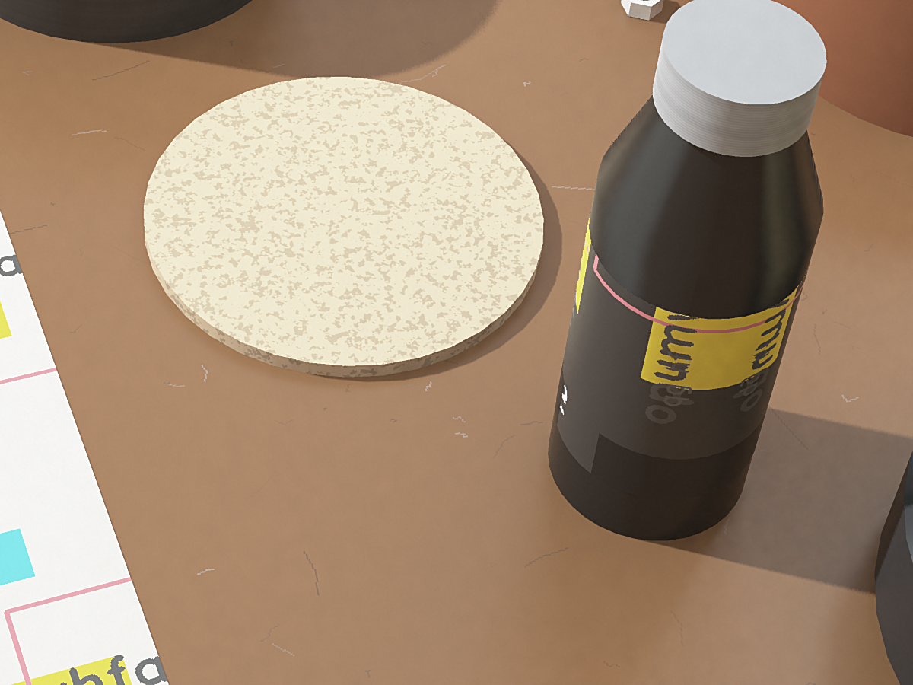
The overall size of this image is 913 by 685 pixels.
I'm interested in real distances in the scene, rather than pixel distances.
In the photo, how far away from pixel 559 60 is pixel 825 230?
0.09 m

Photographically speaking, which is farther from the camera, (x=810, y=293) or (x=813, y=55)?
(x=810, y=293)

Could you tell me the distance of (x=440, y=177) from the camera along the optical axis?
549 mm

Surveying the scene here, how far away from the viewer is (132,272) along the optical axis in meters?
0.53

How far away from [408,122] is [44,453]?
0.432 feet

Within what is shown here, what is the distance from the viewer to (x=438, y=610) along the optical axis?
0.47 meters

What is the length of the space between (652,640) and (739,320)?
7.7 centimetres

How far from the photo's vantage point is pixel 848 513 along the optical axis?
0.50 metres

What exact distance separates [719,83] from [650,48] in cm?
19.2

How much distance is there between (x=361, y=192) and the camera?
0.54m

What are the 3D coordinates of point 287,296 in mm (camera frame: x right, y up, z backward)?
(-39, 11, -520)

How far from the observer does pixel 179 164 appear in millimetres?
545

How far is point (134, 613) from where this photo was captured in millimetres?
465

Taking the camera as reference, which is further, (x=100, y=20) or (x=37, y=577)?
(x=100, y=20)

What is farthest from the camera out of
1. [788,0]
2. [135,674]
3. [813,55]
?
[788,0]

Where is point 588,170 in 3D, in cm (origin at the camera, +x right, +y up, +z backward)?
(3.3, 4.3, -56.1)

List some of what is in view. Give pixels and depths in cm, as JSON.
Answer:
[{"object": "bottle", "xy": [691, 274], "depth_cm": 42.5}]

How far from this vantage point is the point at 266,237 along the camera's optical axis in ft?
1.74
